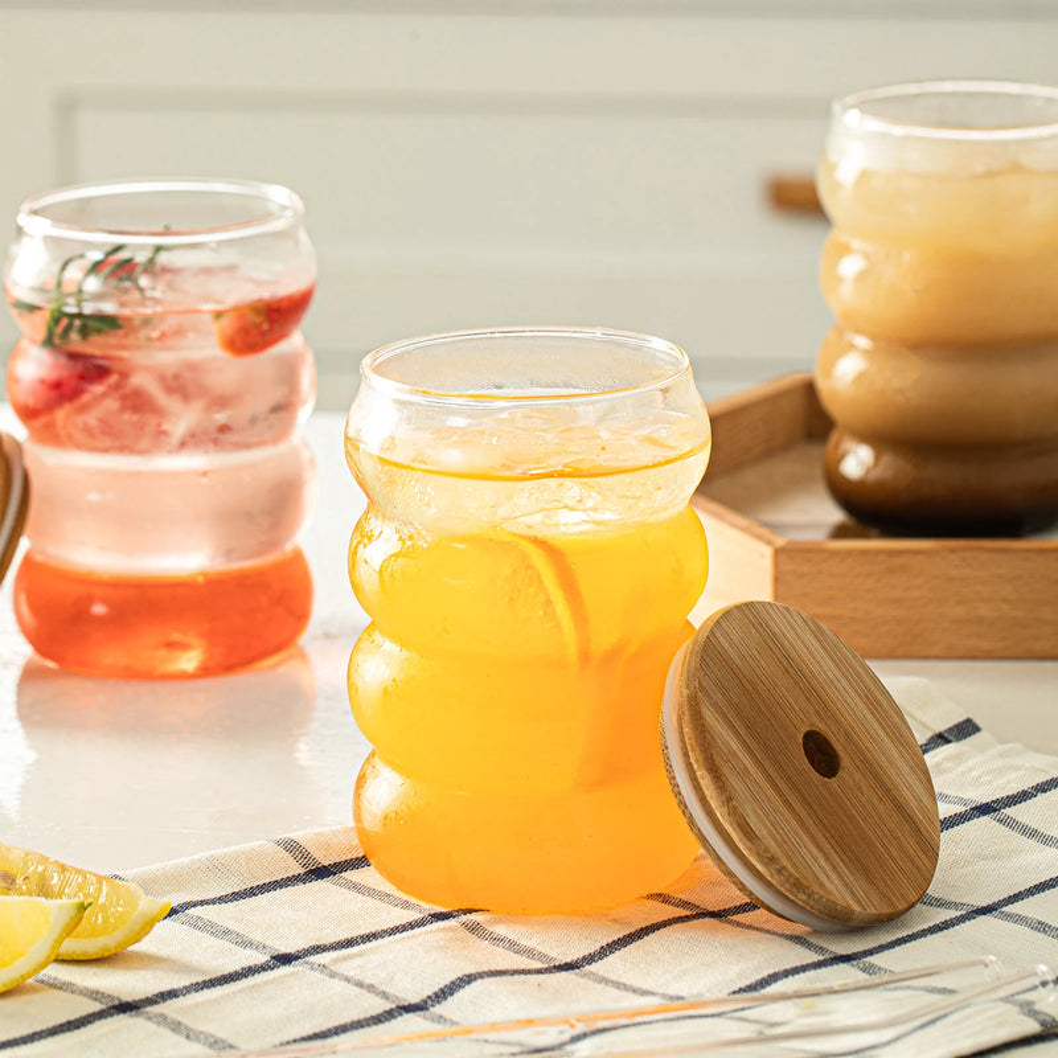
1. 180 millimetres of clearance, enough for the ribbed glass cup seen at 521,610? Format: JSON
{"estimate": true}
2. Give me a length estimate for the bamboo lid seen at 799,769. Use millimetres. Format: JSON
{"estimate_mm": 75}
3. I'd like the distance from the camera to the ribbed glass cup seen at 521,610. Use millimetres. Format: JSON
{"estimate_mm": 600}
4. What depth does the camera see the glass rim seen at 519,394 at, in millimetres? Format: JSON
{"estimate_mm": 634}
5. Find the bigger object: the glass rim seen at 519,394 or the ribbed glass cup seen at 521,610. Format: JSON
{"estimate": "ribbed glass cup"}
